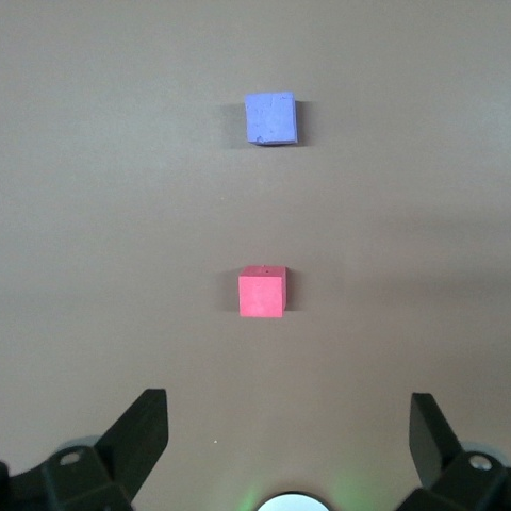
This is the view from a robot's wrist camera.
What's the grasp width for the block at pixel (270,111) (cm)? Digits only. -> 6.1
